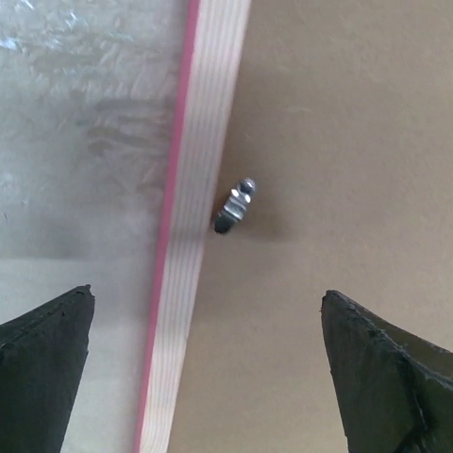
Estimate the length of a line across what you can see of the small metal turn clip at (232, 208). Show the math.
Actual size ≈ 2.5 cm
Edge pixels: (217, 232), (252, 180)
Size in pixels = √((252 − 217)² + (232 − 180)²) = 63 px
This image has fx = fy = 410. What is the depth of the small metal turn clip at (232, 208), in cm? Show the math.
Distance from the camera = focal length × actual size ÷ size in pixels = 410 × 2.5 ÷ 63 = 16.3 cm
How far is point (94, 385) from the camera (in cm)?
20.0
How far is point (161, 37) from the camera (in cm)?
12.9
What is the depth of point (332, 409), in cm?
26.3
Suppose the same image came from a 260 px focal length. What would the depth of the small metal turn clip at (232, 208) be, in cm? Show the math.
Distance from the camera = focal length × actual size ÷ size in pixels = 260 × 2.5 ÷ 63 = 10.3 cm
